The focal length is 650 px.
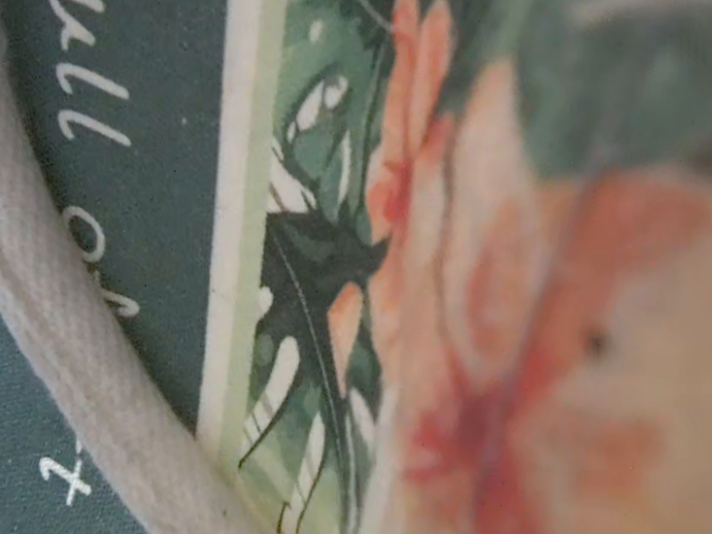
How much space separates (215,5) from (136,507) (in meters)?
0.08

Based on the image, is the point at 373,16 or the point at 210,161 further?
the point at 210,161

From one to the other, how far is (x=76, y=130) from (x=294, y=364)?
0.195ft

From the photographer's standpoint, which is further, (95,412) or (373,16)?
(95,412)

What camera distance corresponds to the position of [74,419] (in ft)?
0.38

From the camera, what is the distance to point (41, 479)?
14.3 centimetres

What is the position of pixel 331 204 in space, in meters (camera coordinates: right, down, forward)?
(-0.004, -0.008, 0.092)

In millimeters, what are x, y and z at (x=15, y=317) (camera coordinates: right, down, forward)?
(-64, 9, 120)

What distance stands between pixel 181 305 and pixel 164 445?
0.90 inches

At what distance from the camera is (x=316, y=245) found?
9.4 cm

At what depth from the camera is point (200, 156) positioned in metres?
0.11

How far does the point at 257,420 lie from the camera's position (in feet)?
0.34

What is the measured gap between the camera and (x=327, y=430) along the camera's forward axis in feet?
0.30

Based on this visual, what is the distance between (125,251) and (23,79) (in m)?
0.04

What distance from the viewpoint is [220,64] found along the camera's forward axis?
0.10 m

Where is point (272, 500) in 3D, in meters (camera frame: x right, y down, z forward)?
(-0.013, 0.035, 0.102)

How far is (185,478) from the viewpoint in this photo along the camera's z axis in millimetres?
108

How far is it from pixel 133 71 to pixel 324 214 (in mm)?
46

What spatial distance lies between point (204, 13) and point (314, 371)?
0.181 feet

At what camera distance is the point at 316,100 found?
0.305 feet
